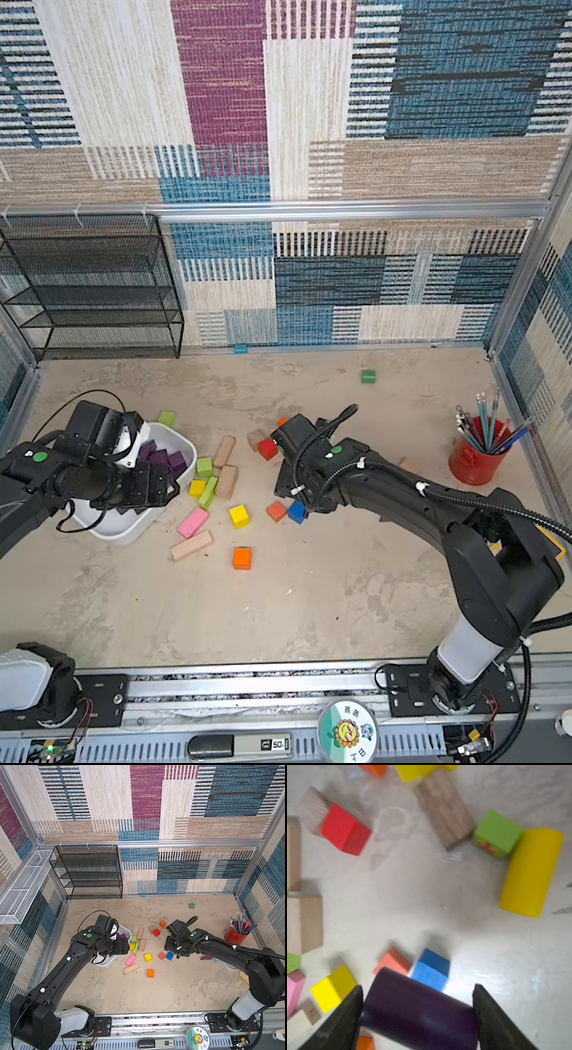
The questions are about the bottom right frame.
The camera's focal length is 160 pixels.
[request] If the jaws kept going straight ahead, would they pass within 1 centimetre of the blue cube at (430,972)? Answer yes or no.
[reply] no
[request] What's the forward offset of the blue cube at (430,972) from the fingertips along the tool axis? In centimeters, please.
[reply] 3.9 centimetres
